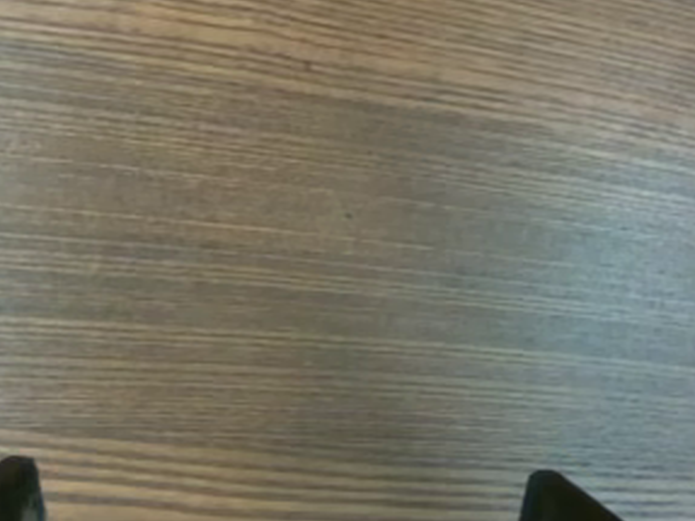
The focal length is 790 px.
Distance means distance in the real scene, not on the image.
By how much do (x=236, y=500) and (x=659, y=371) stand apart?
0.168 meters

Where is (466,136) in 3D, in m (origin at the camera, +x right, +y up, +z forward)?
(0.040, 0.042, 0.270)

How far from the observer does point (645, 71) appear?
0.287 m

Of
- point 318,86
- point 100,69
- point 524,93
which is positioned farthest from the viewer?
point 524,93

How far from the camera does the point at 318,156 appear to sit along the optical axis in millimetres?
256

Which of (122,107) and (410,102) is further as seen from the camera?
(410,102)

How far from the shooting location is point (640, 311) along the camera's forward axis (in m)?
0.305

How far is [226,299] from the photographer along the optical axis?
0.836 feet

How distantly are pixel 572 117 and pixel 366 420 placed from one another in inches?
5.07

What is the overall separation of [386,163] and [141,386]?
108 millimetres

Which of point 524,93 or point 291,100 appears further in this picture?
point 524,93

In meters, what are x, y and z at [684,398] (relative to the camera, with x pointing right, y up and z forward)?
(0.131, -0.054, 0.318)

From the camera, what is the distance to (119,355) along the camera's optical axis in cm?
24.8

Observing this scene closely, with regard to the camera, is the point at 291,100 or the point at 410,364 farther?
the point at 410,364

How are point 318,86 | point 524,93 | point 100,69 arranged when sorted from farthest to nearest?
point 524,93 > point 318,86 > point 100,69

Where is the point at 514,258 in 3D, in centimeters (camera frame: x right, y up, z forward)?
(5.9, 0.1, 28.4)

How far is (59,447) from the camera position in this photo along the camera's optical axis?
247 millimetres

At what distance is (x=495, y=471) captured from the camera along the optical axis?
0.979 ft

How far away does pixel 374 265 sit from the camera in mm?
269

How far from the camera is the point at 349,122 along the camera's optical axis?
0.843 feet

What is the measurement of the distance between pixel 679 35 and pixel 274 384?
7.52 inches

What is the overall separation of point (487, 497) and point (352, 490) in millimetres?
54

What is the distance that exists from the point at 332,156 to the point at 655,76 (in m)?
0.124
